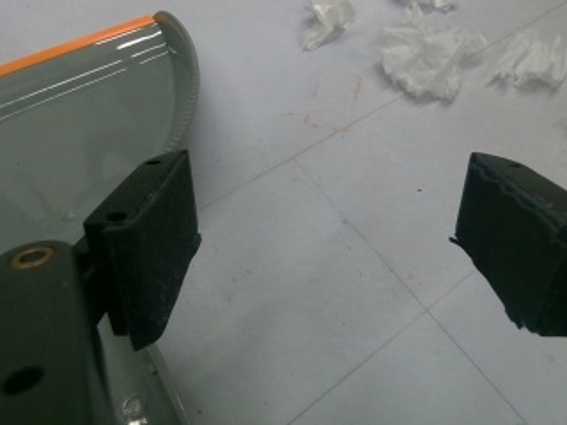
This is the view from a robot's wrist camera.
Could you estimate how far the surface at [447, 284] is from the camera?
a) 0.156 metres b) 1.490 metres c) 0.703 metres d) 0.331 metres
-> a
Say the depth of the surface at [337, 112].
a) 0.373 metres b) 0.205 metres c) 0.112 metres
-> b
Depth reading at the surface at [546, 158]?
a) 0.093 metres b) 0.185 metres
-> b
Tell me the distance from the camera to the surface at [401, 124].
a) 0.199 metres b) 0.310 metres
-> a
